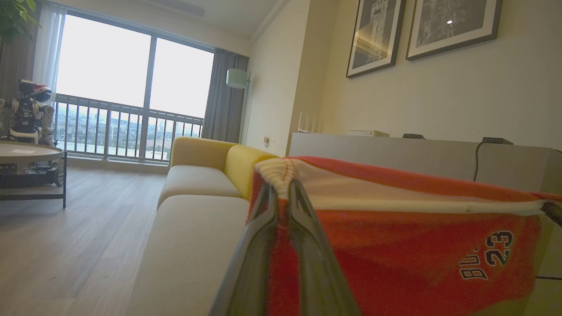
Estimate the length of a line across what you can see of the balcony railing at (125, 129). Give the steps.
True size ≈ 79.6 cm
Edge pixels: (121, 156), (130, 106)
Apparent size = √((130 - 121)² + (156 - 106)²) = 51 px
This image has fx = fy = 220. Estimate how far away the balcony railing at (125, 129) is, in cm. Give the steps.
Distance = focal length · true size / apparent size = 220 · 79.6 / 51 = 343.4 cm
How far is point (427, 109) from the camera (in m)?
1.107
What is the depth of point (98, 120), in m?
3.109
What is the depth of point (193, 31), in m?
3.274
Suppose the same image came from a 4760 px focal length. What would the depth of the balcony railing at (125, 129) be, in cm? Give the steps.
Distance = focal length · true size / apparent size = 4760 · 79.6 / 51 = 7429.3 cm
